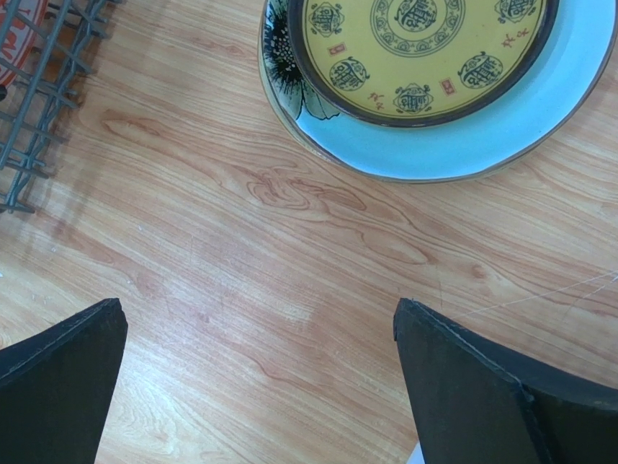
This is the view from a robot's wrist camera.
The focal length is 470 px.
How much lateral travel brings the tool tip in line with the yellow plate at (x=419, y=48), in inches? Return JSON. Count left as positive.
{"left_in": -3.8}

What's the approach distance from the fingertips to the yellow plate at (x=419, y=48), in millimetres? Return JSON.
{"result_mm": 195}

